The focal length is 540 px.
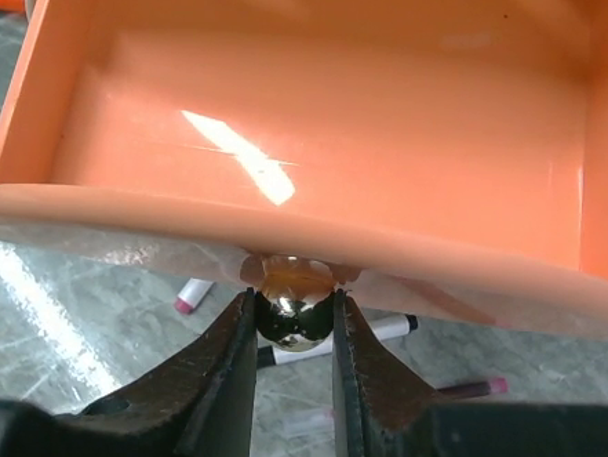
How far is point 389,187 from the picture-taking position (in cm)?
18.3

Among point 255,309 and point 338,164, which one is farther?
point 338,164

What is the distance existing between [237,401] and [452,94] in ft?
0.43

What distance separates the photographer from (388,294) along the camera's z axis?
14.4cm

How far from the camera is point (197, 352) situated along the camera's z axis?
0.10 metres

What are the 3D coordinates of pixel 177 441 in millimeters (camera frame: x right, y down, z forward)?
(-15, 26, 65)

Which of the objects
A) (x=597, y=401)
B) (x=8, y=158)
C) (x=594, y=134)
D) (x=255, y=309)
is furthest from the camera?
(x=597, y=401)

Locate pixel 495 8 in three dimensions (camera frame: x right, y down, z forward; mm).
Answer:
(67, -77, 189)

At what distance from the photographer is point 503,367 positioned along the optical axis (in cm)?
34.3

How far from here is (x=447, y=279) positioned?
11.7 cm

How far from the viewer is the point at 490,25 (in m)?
0.19

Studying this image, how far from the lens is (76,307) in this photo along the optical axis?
347 mm

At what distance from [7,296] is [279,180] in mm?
253

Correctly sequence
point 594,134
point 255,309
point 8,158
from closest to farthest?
point 255,309
point 8,158
point 594,134

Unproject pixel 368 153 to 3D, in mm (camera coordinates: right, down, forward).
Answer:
(22, -25, 186)

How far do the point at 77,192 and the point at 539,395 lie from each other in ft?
1.04

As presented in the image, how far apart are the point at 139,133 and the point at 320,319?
0.09 m

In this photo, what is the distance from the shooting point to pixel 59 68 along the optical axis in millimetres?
175

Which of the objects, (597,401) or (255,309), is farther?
(597,401)

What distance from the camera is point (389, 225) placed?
180mm

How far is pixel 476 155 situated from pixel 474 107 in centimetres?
1.7

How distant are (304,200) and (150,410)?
11.6cm

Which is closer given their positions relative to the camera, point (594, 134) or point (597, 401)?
point (594, 134)
